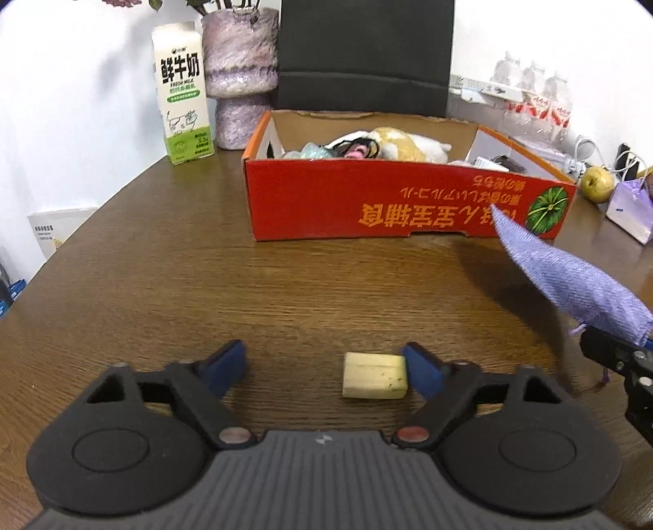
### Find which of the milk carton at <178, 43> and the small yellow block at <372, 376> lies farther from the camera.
It would be the milk carton.

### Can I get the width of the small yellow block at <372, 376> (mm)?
I'd estimate 31 millimeters.

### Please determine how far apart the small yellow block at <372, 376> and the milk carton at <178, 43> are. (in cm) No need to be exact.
About 47 centimeters.

